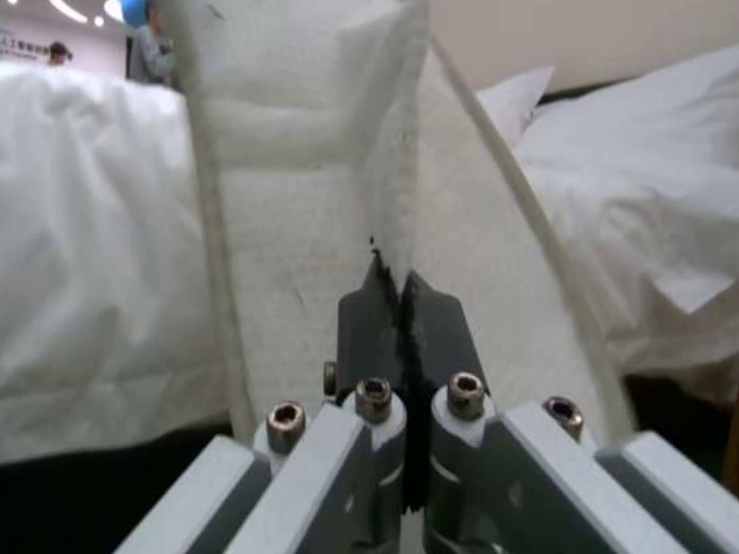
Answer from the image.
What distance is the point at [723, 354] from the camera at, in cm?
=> 65.3cm
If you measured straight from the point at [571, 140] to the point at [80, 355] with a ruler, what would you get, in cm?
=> 115.6cm
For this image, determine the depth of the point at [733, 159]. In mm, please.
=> 869mm
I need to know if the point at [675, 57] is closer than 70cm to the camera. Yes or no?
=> no
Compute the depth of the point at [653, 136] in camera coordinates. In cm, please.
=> 95.9cm
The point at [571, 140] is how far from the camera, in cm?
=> 115.0cm
